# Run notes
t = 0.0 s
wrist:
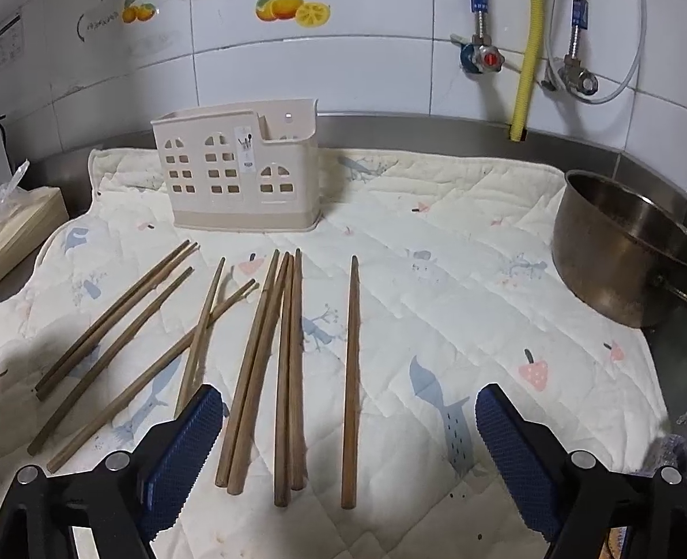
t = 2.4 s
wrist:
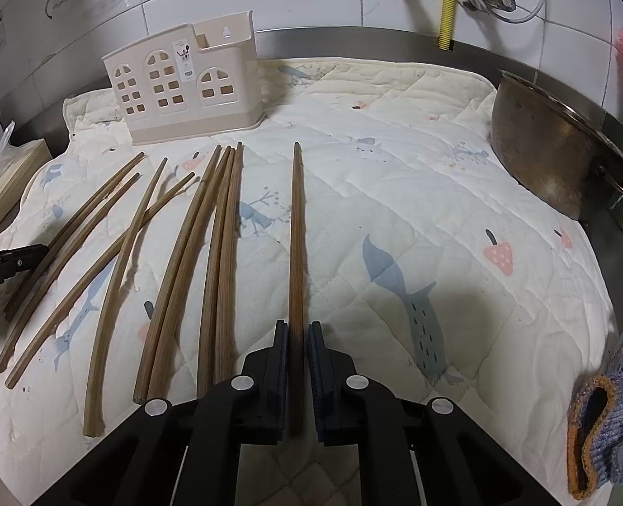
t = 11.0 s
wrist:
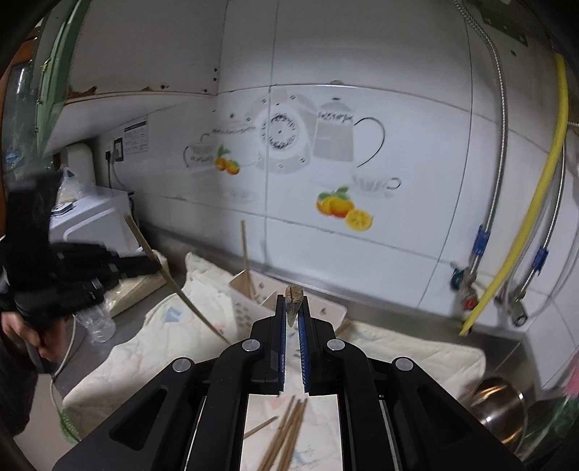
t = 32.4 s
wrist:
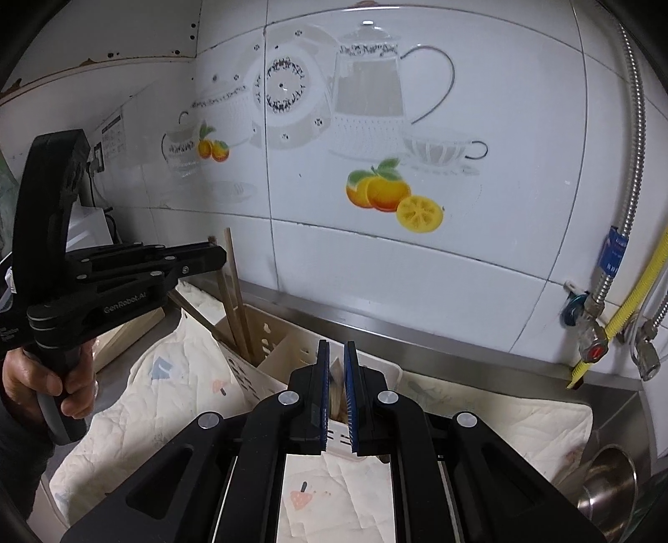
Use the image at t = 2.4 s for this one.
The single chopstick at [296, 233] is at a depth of 16.9cm.
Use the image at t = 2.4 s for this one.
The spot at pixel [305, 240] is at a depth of 16.8cm.
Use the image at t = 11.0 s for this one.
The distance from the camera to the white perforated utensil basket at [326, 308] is 34.5cm.
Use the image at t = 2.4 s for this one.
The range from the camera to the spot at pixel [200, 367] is 11.3cm.
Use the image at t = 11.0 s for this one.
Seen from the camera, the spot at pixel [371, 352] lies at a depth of 39.2cm.
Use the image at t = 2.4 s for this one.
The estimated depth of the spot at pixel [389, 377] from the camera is 11.0cm.
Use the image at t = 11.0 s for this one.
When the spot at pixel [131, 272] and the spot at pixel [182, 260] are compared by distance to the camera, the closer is the spot at pixel [131, 272].
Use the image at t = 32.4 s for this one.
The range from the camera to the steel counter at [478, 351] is 26.9cm.
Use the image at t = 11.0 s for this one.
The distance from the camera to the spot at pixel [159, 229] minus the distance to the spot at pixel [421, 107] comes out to 37.5cm.
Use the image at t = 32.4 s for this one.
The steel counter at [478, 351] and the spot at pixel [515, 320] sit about 6.1cm from each other.
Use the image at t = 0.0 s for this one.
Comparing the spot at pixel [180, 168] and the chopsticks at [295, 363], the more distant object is the spot at pixel [180, 168].
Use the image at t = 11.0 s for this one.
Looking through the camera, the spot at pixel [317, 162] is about 34.3cm away.
